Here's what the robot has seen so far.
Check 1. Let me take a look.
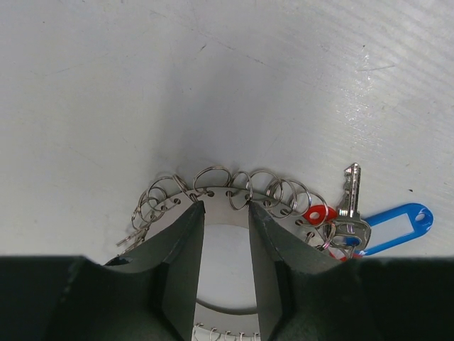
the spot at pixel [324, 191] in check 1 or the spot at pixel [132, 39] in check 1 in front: The spot at pixel [132, 39] in check 1.
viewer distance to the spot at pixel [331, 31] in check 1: 12.1 cm.
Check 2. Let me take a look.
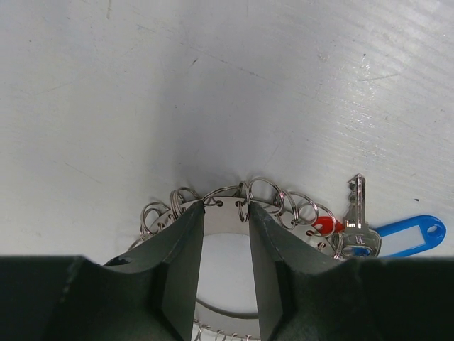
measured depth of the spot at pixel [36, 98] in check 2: 14.7 cm.
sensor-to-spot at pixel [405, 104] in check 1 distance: 13.0 cm.
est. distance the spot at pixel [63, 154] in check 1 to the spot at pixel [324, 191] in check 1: 15.8 cm.
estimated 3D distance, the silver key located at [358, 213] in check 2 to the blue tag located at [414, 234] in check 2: 3.5 cm.
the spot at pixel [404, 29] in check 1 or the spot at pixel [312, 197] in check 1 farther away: The spot at pixel [312, 197] in check 1.
